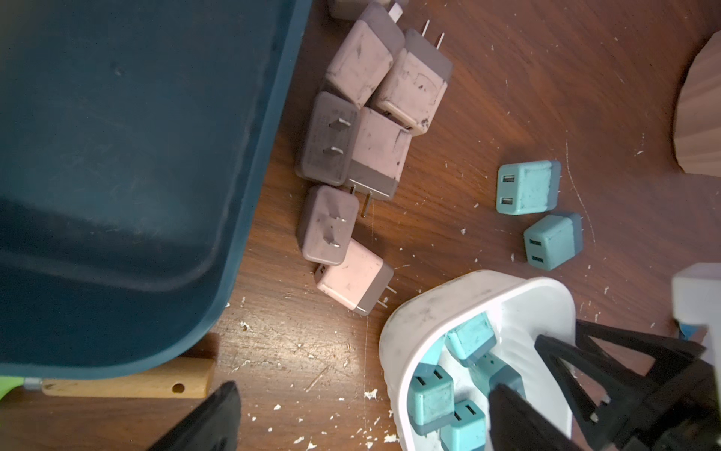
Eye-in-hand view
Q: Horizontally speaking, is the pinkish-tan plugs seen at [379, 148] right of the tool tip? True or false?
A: True.
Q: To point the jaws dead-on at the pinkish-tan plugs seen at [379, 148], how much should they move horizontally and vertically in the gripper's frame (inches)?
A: It's 0.5 inches to the right and 2.4 inches up in the gripper's frame.
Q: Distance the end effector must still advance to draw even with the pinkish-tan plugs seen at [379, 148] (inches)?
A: 4.2 inches along the approach axis.
